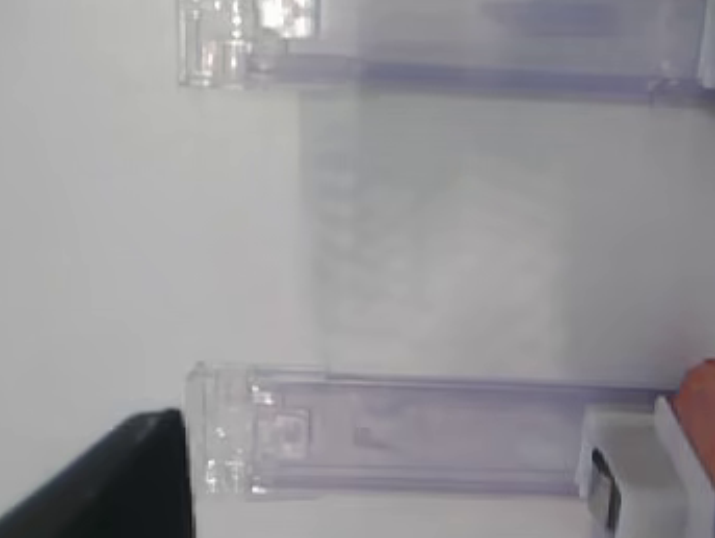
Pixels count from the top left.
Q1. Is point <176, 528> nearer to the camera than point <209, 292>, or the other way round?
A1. The nearer one is point <176, 528>.

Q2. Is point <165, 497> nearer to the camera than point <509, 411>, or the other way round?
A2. The nearer one is point <165, 497>.

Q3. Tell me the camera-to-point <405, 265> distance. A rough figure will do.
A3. 27 centimetres or so.

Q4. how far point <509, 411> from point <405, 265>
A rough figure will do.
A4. Approximately 5 centimetres.

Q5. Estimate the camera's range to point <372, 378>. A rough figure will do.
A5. 28 centimetres from the camera.

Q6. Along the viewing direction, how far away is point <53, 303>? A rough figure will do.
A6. About 28 centimetres from the camera.

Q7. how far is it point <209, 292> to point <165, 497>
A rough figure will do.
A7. About 16 centimetres.

